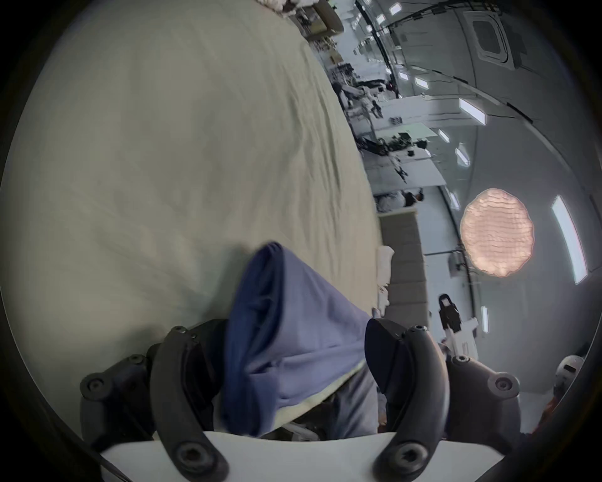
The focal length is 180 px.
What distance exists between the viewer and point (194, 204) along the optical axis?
93 mm

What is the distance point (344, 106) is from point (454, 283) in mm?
6898

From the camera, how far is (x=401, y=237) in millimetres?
1304

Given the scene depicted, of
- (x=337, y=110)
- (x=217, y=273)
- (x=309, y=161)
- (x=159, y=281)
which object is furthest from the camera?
(x=337, y=110)

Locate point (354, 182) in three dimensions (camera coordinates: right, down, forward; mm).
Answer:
(189, -211, 601)

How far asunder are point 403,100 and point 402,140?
136.74 inches

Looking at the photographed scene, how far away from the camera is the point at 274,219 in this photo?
0.163 m

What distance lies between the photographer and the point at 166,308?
0.069 m

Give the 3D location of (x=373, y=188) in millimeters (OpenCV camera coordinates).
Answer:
(1364, -1006, 3083)

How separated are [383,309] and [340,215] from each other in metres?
0.936

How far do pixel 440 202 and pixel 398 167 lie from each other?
6271 millimetres

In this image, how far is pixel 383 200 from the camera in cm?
348.9

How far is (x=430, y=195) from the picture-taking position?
691.0cm

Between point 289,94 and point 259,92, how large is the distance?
10.0cm

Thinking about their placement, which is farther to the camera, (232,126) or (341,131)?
(341,131)

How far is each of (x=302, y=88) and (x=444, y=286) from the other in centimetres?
756.3

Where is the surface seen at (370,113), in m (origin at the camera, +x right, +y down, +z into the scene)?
(1.537, -2.869, 3.122)

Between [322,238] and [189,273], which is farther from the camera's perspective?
[322,238]

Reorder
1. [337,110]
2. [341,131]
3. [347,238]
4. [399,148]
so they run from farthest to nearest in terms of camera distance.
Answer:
[399,148], [337,110], [341,131], [347,238]

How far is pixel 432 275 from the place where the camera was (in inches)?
223.14

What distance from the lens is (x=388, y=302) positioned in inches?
42.28

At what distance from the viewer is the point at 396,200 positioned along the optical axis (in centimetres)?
332.3
